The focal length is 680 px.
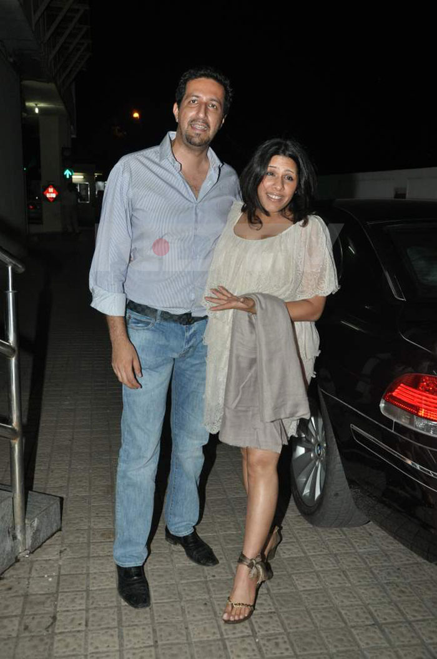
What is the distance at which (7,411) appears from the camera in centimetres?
541

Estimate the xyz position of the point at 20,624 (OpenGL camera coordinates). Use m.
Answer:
(-0.79, -1.18, -2.74)

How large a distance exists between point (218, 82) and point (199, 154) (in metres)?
0.30

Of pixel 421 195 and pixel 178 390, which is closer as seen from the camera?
pixel 178 390

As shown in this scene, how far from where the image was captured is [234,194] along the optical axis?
120 inches

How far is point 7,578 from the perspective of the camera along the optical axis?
305 cm

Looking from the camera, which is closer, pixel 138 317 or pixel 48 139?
pixel 138 317

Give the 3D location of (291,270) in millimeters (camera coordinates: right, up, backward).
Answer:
(293, 236, -2723)

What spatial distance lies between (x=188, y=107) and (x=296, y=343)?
1.04m

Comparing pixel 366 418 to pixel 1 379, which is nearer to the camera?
pixel 366 418

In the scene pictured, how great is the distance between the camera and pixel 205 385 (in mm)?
3020

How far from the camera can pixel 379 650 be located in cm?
263

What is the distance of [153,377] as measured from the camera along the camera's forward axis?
9.43 feet

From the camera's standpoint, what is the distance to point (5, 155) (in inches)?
578

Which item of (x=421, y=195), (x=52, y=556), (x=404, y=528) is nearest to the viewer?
(x=404, y=528)

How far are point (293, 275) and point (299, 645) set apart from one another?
1.45 metres

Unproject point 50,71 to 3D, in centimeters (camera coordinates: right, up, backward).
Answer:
(-492, 756, -2002)

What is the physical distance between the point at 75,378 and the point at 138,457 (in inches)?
147

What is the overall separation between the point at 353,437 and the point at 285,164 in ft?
3.96

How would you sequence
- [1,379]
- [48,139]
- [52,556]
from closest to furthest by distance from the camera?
[52,556]
[1,379]
[48,139]

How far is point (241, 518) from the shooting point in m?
3.71

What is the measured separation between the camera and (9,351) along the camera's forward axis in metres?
2.97

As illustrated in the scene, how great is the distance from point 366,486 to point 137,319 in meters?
1.21
